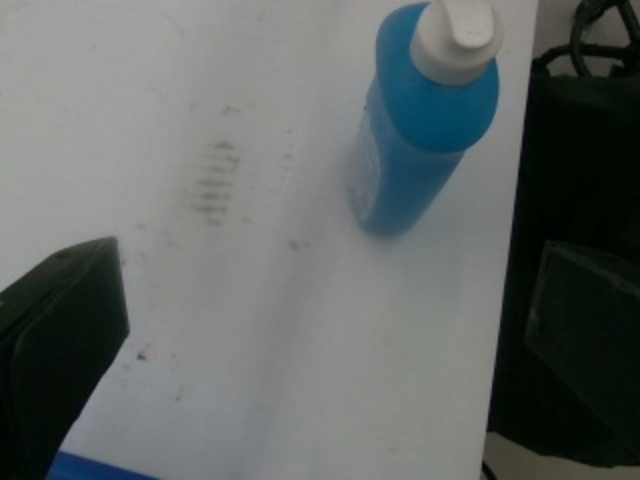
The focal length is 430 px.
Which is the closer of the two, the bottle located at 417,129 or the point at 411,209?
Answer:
Pretty sure it's the bottle located at 417,129.
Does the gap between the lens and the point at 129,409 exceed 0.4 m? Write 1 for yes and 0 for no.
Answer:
0
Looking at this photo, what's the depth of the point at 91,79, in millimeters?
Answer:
Its depth is about 367 mm.
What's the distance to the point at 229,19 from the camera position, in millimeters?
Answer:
Estimated at 384 mm.
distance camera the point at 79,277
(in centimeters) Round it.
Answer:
7 cm.
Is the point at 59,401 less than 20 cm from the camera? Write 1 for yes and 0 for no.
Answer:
1
